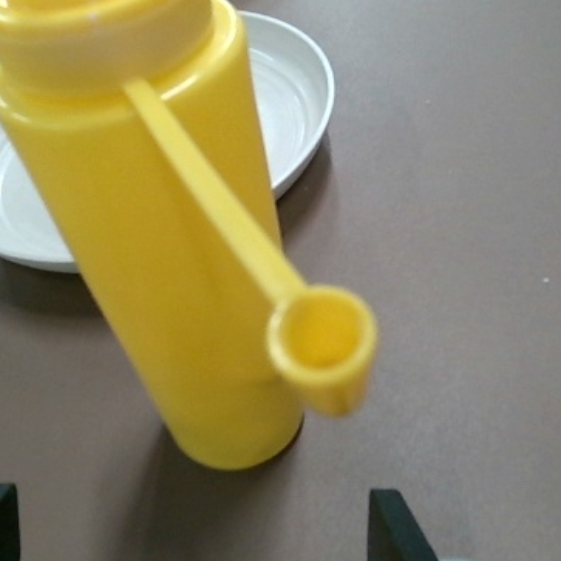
**If I add a logo on one half, which half makes it overlap the yellow mustard bottle at pixel (122, 96), left or right?**
left

**Which side of the yellow mustard bottle at pixel (122, 96) do I nudge, right or left, so it ends up closer to the middle of the image?**
left

